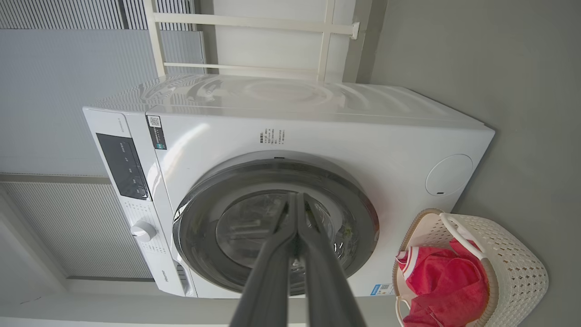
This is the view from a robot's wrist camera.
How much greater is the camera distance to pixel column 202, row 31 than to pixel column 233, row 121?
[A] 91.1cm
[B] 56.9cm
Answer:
[B]
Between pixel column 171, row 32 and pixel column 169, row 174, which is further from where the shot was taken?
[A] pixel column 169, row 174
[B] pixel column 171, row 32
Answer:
[B]
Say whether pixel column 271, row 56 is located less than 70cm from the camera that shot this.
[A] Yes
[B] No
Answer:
[B]
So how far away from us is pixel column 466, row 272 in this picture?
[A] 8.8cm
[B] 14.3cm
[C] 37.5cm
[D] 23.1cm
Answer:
[C]
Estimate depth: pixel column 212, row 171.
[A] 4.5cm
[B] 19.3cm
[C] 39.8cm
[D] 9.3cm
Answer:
[C]
